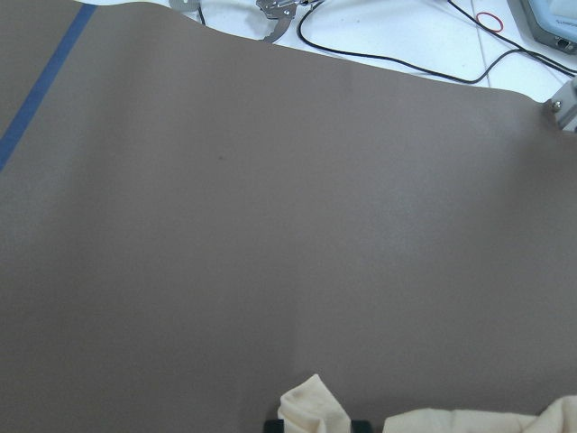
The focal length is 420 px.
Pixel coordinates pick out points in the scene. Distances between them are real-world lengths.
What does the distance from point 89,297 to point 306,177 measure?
14.1 centimetres

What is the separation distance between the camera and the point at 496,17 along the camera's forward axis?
604mm

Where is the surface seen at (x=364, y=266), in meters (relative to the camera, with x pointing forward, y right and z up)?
(0.241, 0.044, -0.027)

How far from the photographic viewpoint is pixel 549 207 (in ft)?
0.953

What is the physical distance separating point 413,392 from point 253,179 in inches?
5.80

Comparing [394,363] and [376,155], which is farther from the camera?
[376,155]

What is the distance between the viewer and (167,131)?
0.869 ft

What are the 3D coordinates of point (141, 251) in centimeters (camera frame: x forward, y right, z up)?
(22.2, -7.8, -1.7)

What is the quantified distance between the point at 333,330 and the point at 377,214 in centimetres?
8.1

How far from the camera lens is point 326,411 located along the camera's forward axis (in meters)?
0.194

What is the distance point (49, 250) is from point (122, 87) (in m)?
0.121

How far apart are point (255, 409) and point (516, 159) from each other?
25.3cm

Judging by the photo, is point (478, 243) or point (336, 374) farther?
point (478, 243)

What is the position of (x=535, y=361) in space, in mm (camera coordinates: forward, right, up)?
(230, 136, -78)

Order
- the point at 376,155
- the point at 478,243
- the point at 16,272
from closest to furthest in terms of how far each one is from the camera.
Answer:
the point at 16,272
the point at 478,243
the point at 376,155

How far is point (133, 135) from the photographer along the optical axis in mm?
259

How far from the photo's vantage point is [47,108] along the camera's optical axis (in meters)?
0.257

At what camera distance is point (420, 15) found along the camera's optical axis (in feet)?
1.877

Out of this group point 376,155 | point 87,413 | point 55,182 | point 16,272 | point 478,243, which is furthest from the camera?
point 376,155

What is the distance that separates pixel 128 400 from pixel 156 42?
0.786ft

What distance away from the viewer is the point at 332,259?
0.240 metres

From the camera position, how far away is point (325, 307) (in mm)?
225

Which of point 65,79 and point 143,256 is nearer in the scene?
point 143,256
